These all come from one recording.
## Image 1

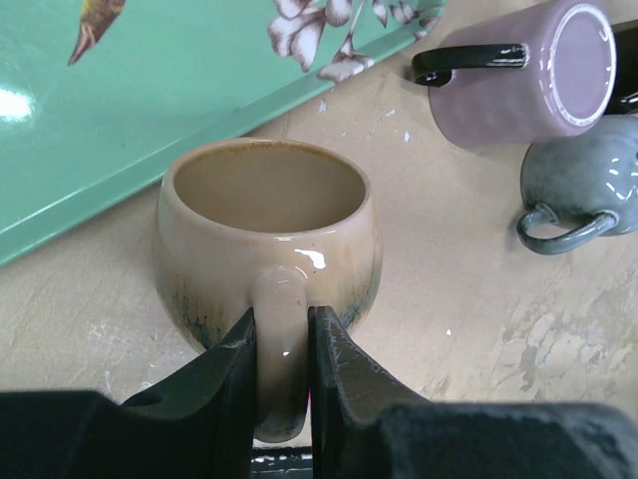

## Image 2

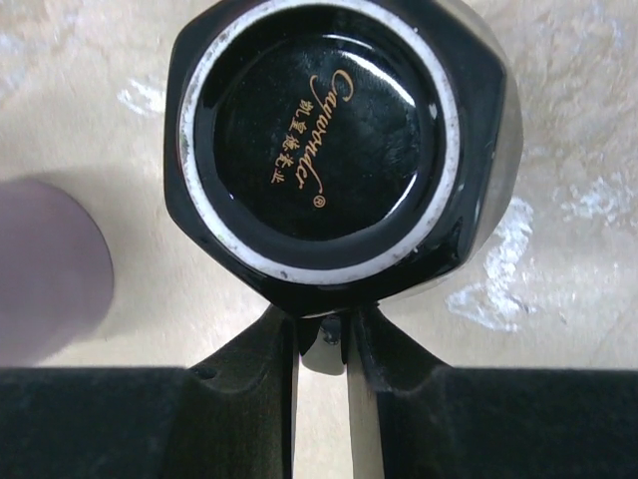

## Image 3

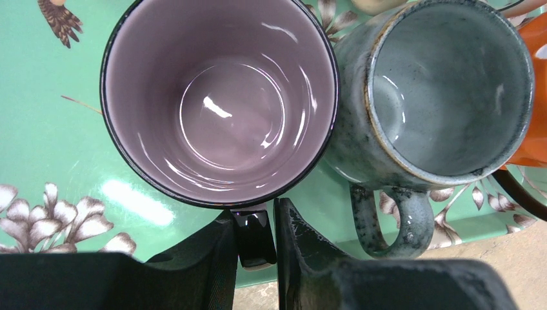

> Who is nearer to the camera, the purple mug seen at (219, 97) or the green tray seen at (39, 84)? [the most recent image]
the purple mug
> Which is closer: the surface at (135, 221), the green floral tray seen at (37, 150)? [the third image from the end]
the green floral tray seen at (37, 150)
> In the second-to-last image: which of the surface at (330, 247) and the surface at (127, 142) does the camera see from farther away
the surface at (127, 142)
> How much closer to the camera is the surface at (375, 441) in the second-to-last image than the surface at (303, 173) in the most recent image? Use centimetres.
4.3 cm
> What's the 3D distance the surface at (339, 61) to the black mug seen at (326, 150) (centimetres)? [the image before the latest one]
about 1.7 cm
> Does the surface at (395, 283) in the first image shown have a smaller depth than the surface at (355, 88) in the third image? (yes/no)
no
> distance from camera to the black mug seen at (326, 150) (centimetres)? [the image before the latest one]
about 9.0 cm
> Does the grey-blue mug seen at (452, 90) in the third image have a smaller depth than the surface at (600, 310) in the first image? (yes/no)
yes
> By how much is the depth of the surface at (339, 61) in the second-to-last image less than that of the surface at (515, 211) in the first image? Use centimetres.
29.2 cm
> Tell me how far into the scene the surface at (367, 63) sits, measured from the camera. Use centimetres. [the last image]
about 10.9 cm
